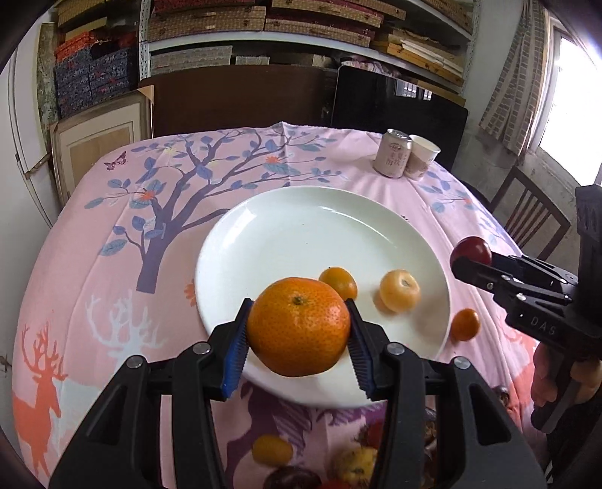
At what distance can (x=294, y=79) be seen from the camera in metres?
0.88

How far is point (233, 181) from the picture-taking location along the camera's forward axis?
348 mm

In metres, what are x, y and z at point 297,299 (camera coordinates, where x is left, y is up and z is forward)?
(0.000, -0.021, 0.091)

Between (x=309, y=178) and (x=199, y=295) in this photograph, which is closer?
(x=199, y=295)

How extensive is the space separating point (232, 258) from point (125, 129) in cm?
103.9

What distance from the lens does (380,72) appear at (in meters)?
0.94

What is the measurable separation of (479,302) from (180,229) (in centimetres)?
40.7

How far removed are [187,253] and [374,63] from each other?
4.380ft

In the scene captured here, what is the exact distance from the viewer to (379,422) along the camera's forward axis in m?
0.13

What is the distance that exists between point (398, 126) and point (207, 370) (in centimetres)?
134.5

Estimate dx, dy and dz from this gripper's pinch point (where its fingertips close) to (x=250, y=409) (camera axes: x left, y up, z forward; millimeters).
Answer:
(37, -93, 17)

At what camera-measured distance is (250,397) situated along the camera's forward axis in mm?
154

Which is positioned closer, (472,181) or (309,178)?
(309,178)

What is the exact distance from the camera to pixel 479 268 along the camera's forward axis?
13.4 cm

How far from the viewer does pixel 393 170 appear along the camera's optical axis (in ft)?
1.37

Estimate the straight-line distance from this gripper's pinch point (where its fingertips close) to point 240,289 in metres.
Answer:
0.10

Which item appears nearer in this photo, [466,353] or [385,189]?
[466,353]

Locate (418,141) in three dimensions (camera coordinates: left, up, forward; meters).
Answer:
(-0.250, 0.221, 0.398)

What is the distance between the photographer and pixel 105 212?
0.857 ft

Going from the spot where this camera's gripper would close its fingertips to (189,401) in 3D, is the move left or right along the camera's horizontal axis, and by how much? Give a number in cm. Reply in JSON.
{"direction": "left", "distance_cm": 2.9}

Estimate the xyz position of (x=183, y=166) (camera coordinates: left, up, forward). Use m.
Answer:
(0.205, 0.146, 0.361)

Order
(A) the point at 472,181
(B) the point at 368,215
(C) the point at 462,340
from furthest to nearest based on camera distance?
1. (A) the point at 472,181
2. (B) the point at 368,215
3. (C) the point at 462,340

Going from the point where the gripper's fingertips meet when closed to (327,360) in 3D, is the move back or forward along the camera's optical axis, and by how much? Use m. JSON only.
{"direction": "back", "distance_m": 0.047}

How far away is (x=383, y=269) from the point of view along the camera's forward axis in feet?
0.83

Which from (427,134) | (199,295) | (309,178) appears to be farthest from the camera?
(427,134)

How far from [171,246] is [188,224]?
0.04 m

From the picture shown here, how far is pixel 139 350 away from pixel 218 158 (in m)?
0.35
